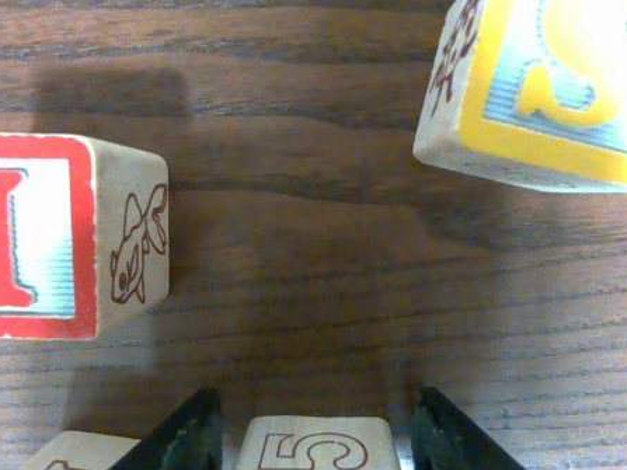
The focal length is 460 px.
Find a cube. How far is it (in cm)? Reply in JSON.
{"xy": [34, 211], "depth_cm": 6.4}
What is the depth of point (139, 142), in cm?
9.2
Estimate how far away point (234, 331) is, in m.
0.096
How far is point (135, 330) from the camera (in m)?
0.097
